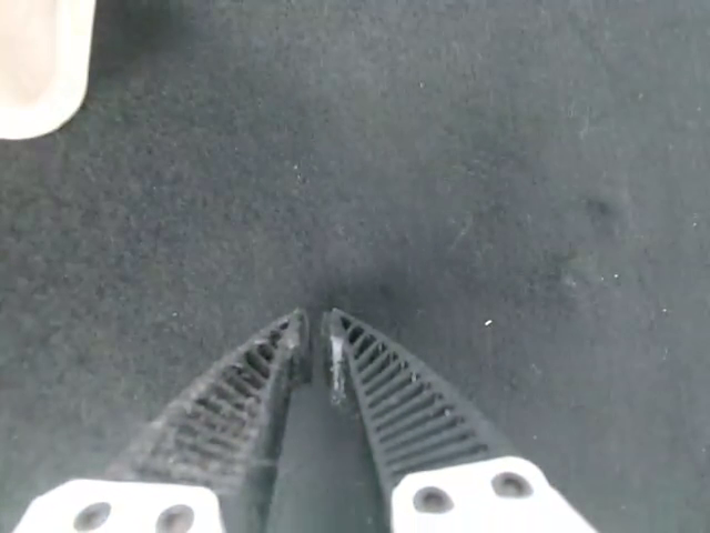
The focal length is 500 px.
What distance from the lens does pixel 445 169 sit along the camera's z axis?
0.564 ft

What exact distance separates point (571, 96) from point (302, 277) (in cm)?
12.3

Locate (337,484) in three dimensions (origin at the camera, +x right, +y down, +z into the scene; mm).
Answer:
(-3, 65, 146)

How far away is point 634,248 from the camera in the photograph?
184mm

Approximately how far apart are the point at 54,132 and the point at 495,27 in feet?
0.500

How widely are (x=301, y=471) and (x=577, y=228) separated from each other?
0.124m

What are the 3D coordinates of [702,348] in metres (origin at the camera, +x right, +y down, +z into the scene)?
(0.129, 0.033, 0.184)

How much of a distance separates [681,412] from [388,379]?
0.433 feet

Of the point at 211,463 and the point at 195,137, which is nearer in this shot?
the point at 211,463

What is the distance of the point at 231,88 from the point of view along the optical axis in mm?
159

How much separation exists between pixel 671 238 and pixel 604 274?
0.112 ft

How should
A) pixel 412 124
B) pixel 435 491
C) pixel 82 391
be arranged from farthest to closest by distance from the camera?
pixel 412 124, pixel 82 391, pixel 435 491

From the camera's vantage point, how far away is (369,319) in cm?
15.7

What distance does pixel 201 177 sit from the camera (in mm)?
153

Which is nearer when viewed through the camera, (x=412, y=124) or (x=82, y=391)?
(x=82, y=391)

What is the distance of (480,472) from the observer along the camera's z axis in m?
0.081

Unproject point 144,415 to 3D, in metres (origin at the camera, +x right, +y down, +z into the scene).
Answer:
(-0.053, 0.041, 0.132)

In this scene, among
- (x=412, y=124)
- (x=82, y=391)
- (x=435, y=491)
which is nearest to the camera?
(x=435, y=491)

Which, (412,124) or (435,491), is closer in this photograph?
(435,491)

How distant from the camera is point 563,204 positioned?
18.0 centimetres

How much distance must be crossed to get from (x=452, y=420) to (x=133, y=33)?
144mm

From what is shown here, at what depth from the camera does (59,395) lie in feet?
0.428

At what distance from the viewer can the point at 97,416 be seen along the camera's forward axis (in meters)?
0.130
